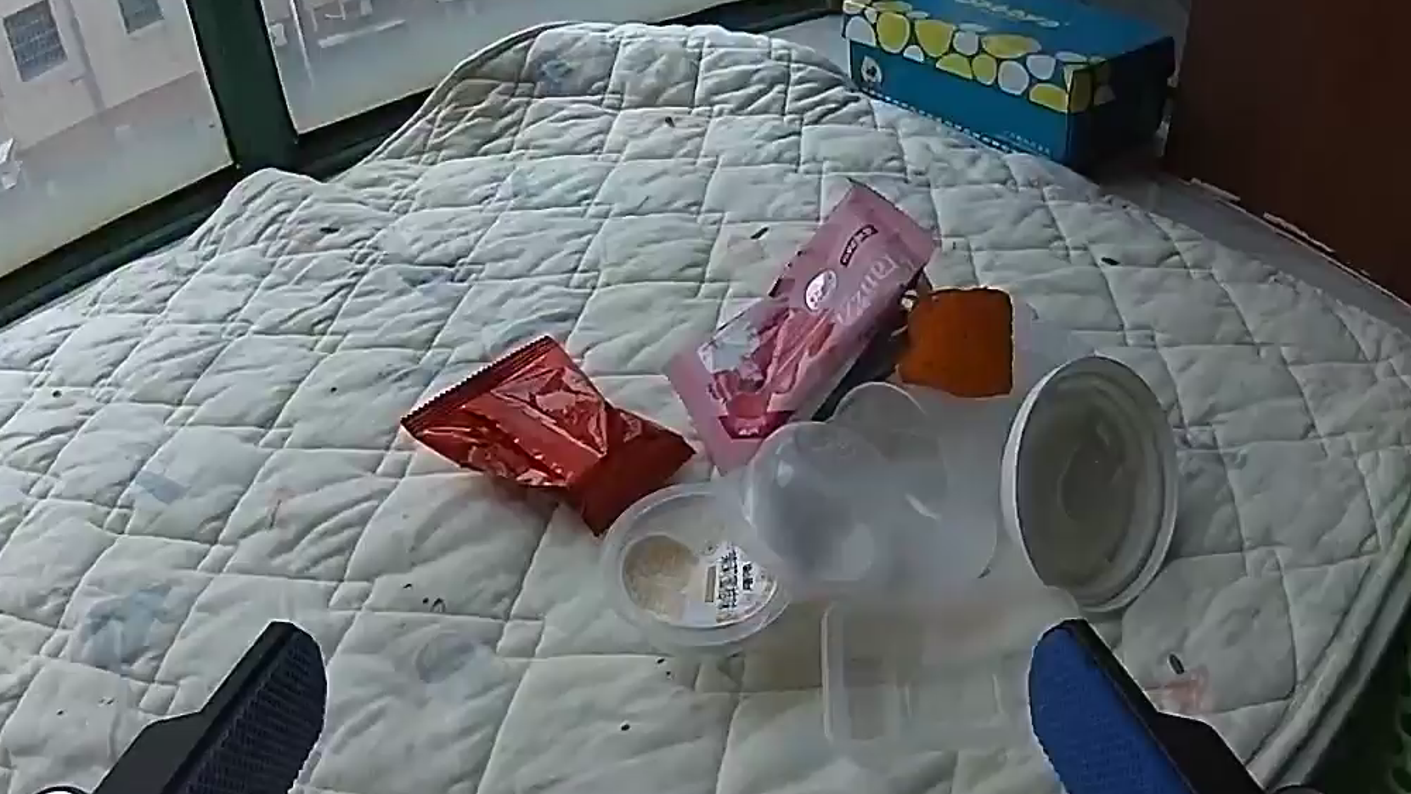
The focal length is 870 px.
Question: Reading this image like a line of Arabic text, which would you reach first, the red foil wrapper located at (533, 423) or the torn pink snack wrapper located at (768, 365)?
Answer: the torn pink snack wrapper

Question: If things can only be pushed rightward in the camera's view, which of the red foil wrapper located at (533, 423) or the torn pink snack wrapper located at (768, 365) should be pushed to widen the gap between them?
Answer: the torn pink snack wrapper

